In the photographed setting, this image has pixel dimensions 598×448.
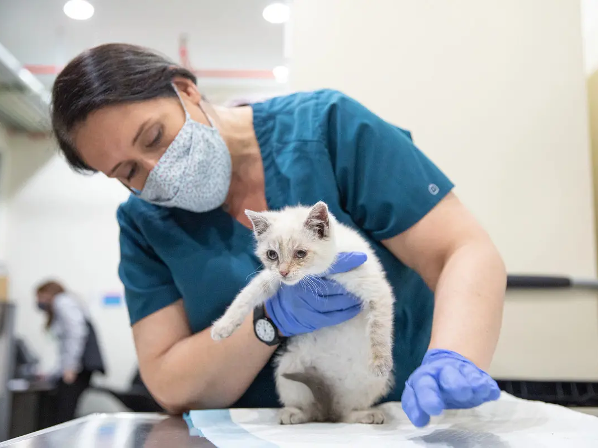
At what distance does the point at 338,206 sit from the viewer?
3.74 ft

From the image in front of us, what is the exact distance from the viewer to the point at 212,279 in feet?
3.87

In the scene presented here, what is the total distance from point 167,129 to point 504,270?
78cm

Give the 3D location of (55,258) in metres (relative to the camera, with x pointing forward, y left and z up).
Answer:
(5.98, 2.83, -0.40)

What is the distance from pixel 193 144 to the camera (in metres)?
1.14

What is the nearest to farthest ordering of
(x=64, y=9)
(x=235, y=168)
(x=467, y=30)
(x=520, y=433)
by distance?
(x=520, y=433) < (x=235, y=168) < (x=467, y=30) < (x=64, y=9)

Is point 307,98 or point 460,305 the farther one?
point 307,98

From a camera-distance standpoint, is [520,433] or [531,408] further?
[531,408]

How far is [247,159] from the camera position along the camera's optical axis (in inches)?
48.8

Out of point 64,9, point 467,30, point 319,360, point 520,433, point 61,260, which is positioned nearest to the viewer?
point 520,433

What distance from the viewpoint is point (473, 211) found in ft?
6.14

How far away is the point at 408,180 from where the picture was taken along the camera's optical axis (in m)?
1.09

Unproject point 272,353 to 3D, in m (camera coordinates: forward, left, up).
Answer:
(1.15, 0.06, -0.29)

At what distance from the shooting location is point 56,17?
294 centimetres

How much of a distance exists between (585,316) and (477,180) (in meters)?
0.66

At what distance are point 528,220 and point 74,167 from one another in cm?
155

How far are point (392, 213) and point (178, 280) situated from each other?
0.54 meters

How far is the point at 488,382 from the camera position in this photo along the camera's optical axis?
0.78 metres

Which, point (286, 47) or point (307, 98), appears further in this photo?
point (286, 47)

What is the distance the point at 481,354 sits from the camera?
2.99 ft

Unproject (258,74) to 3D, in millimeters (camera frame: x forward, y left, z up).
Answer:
(3611, 286, 1066)

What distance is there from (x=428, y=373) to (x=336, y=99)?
0.67 meters

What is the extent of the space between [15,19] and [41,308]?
2772 mm
